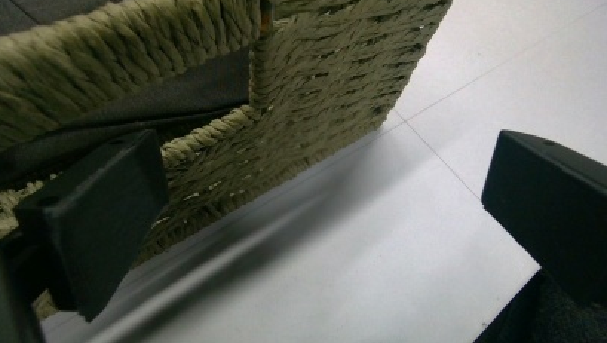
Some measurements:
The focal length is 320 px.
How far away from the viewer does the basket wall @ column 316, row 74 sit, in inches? Somewhere near 4.4 inches.
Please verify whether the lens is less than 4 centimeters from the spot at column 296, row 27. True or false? false
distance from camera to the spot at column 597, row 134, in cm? Looks like 22.0 centimeters.
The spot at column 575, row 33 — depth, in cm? About 27.3 centimeters.
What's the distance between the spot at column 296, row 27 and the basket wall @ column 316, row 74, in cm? Just about 2.8 centimeters.
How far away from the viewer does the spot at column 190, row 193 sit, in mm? Close to 129 millimeters.
